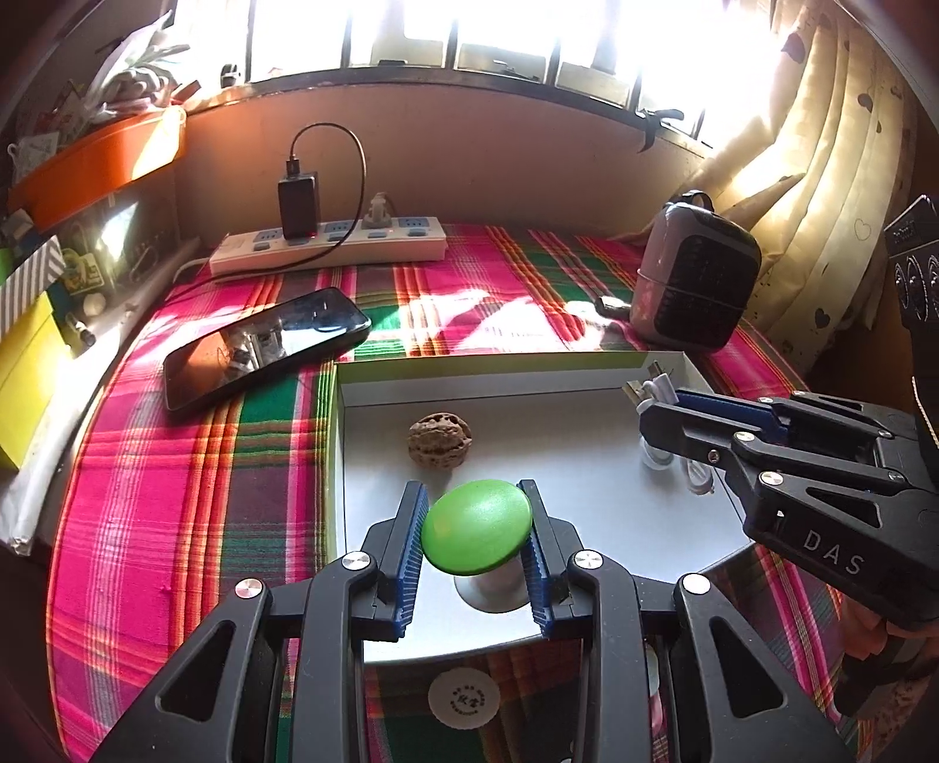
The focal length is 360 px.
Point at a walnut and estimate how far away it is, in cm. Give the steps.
Pixel: (441, 441)
Edges: (407, 443), (472, 440)
Apparent size = √((472 - 407)² + (443 - 440)²) = 65 px
True size ≈ 3.2 cm
Distance = focal length × true size / apparent size = 360 × 3.2 / 65 = 17.7 cm
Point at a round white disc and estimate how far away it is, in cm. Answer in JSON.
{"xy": [464, 699], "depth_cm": 9.8}
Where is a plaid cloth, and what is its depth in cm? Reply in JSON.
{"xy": [176, 499], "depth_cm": 14.7}
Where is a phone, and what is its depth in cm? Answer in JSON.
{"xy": [264, 347], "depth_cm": 22.1}
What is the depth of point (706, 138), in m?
0.393
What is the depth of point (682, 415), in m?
0.122
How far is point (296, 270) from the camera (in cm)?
31.9
